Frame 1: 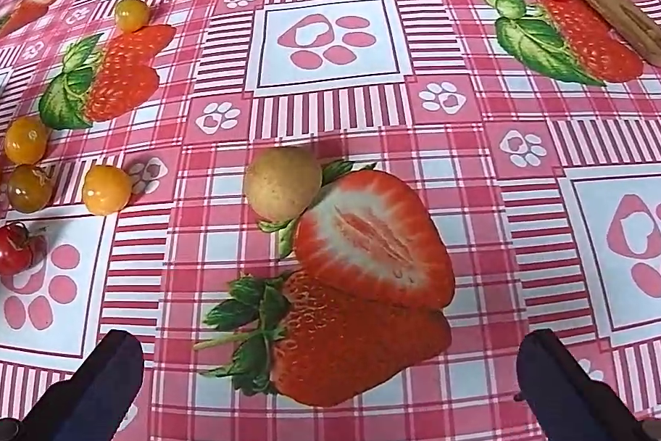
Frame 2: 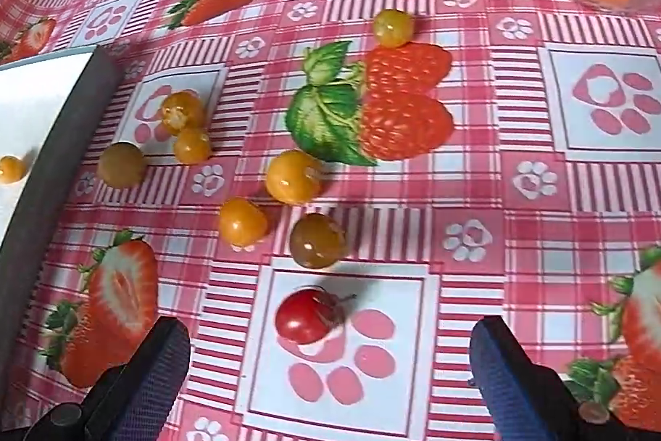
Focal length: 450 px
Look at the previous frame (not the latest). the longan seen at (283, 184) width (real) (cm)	2.8
